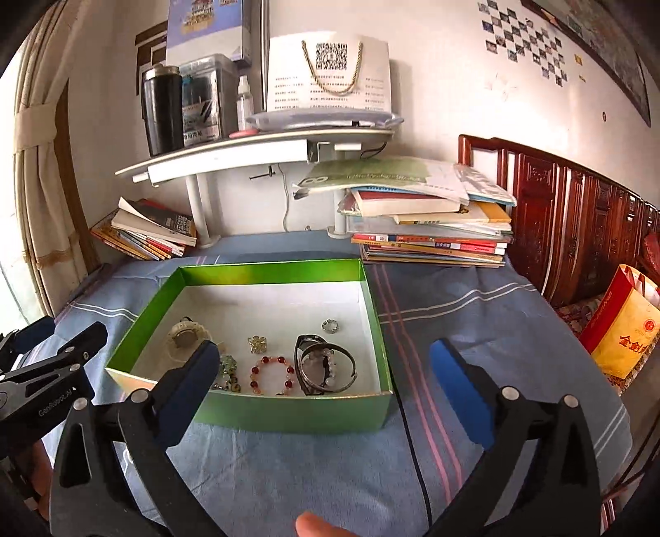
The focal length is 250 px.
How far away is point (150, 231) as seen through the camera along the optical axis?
459mm

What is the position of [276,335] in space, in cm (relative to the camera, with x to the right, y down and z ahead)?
(-6.3, 8.6, 31.7)

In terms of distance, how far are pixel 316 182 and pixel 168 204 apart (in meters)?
0.485

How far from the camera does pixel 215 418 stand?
0.627 feet

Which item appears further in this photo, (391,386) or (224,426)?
(224,426)

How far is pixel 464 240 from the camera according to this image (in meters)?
0.398

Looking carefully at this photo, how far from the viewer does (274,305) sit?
366mm

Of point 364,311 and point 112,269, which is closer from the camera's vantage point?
point 364,311

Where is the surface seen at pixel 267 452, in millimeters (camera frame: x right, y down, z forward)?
(-53, 168, 184)

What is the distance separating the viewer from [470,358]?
258mm

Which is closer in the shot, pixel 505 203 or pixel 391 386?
pixel 391 386

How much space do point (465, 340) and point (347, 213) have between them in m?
0.282

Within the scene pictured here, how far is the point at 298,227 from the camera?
2.150 ft

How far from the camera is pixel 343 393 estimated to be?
0.234 m

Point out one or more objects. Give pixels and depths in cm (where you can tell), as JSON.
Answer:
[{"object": "thin black cable", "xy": [411, 446]}, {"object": "green box", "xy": [288, 411], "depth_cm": 17.2}, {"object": "red bead bracelet", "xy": [272, 374]}, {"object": "small silver ring", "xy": [330, 326]}, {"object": "red-yellow bag", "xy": [622, 326]}, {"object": "gold trinket", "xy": [257, 343], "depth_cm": 28.5}]

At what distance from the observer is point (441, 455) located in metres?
0.166

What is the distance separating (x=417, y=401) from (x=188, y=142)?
54.5 centimetres

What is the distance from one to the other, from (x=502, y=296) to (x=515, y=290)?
4.0 cm
